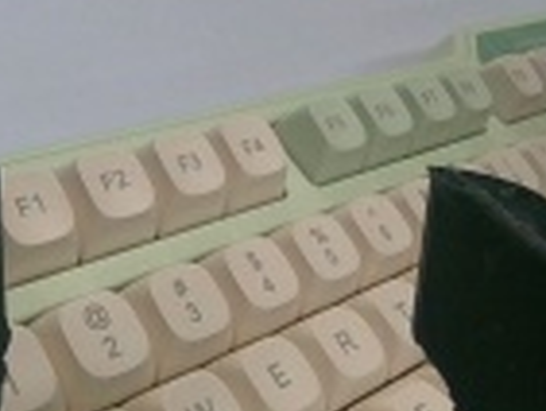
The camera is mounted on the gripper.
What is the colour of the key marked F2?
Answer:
The key marked F2 is cream-coloured.
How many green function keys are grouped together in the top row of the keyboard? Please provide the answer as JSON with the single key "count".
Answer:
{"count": 4}
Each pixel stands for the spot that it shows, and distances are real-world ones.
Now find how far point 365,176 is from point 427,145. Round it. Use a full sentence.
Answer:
A straight line from point 427,145 to point 365,176 would be 3 centimeters long.
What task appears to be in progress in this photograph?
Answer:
Possibly pressing keyboard keys
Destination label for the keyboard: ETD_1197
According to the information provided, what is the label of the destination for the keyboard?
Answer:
The destination label for the keyboard is ETD_1197.
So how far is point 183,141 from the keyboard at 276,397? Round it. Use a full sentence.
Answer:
The distance of point 183,141 from the keyboard at 276,397 is about 6 centimeters.
